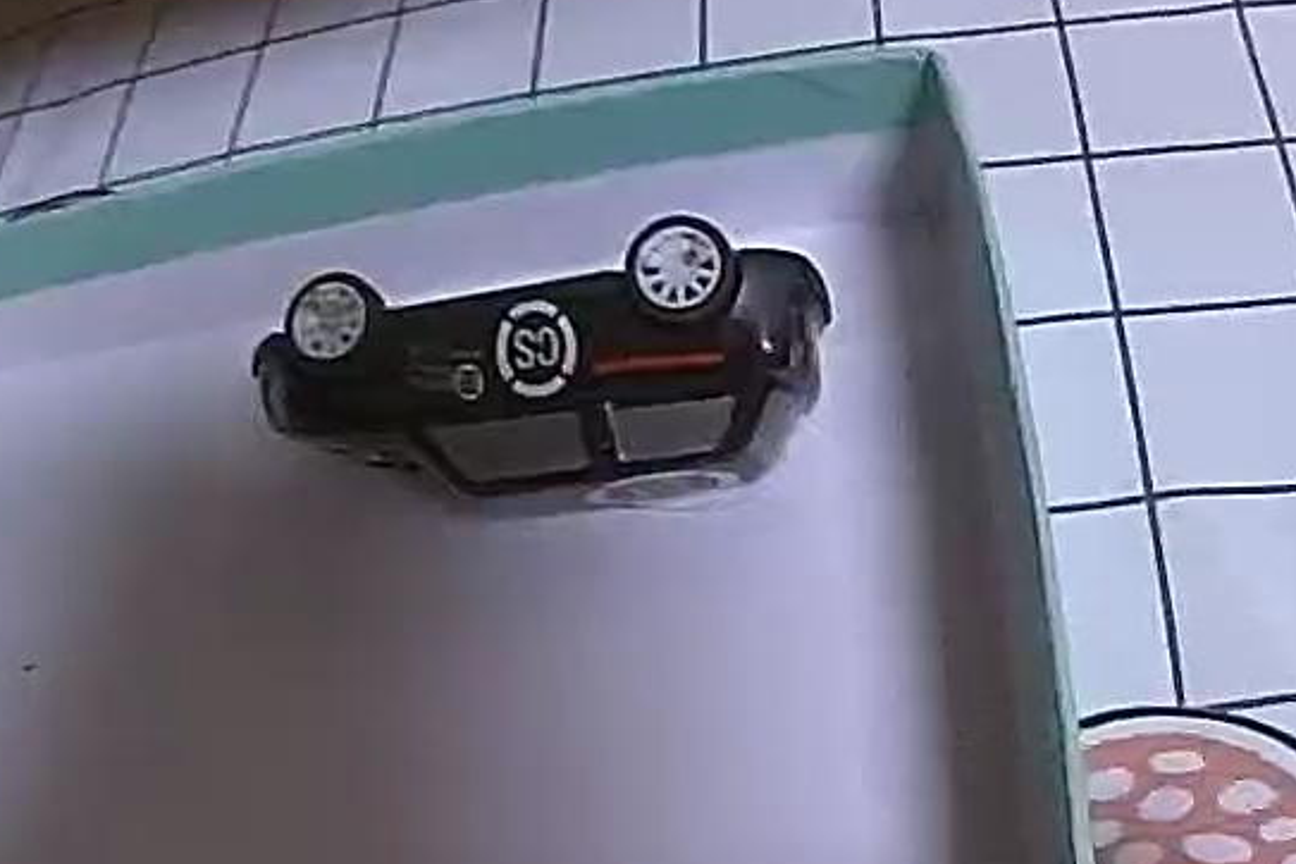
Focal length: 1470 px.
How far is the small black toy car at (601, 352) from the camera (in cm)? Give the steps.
Physical size ≈ 7.0 cm
Edges: (259, 384), (818, 333)
Size in the image = √((818 − 259)² + (384 − 333)²) = 561 px
Distance from the camera = focal length × physical size / size in the image = 1470 × 7.0 / 561 = 18.3 cm
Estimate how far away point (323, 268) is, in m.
0.212
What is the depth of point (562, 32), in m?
0.245
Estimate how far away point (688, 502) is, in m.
0.190
